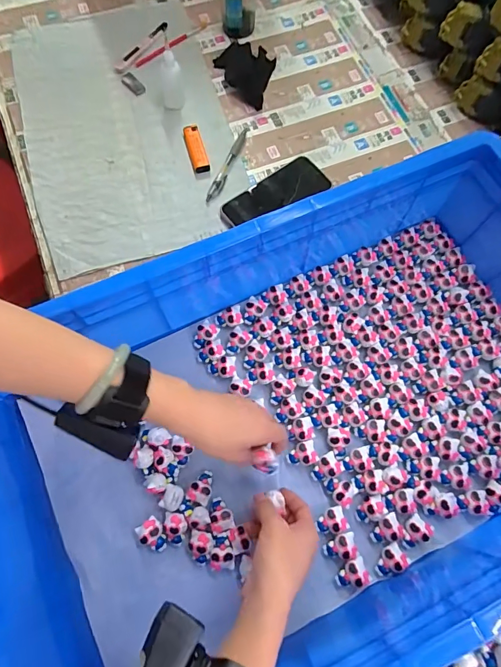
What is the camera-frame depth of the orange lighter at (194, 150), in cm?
60.6
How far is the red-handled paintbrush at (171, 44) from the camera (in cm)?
67.4
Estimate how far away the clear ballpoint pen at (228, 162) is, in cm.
60.3
